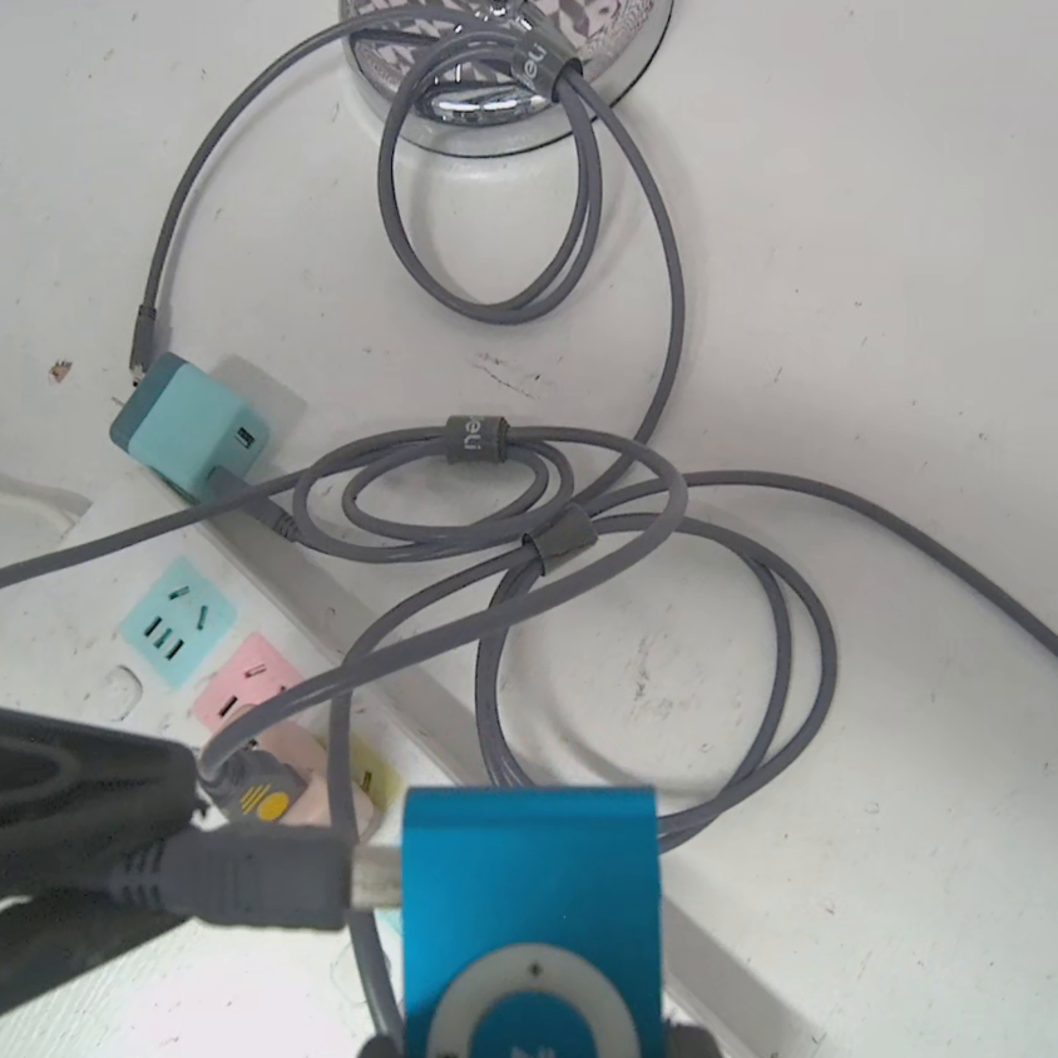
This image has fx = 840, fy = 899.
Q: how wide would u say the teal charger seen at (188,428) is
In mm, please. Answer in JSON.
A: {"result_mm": 56}
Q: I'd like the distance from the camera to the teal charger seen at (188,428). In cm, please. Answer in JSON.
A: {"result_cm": 32.4}
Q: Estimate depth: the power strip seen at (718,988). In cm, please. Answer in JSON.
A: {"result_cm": 26.4}
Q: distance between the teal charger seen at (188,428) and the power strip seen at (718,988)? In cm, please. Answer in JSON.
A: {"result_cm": 26.2}
